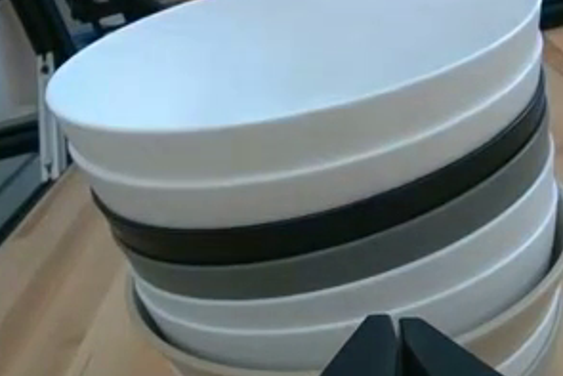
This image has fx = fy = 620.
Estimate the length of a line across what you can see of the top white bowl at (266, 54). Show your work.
Actual span ≈ 12.9 cm
Edge pixels: (61, 123), (537, 21)
Span in pixels = sqrt((537 - 61)^2 + (123 - 21)^2) = 487 px
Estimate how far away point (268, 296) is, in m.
0.170
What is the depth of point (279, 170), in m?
0.147
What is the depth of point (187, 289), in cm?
17.8
